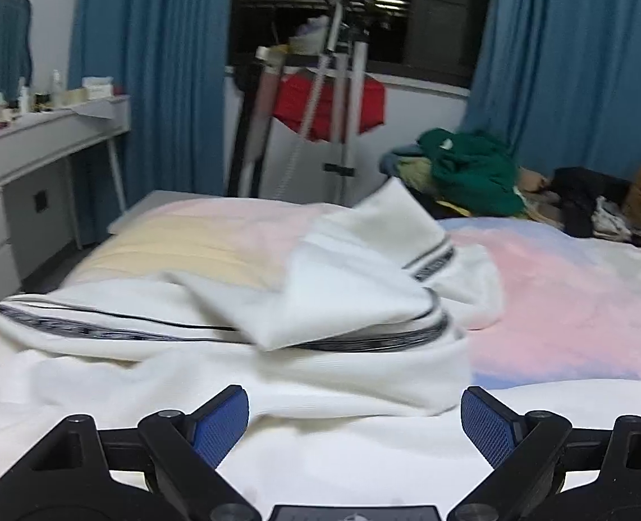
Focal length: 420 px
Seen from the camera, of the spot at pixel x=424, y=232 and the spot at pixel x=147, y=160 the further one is the spot at pixel x=147, y=160.
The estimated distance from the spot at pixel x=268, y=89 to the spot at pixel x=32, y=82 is 121 cm.
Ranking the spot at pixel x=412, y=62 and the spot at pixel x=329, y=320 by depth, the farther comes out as the spot at pixel x=412, y=62.
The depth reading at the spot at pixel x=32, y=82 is 144 cm.
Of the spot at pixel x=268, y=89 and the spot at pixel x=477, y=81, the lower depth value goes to the spot at pixel x=268, y=89.
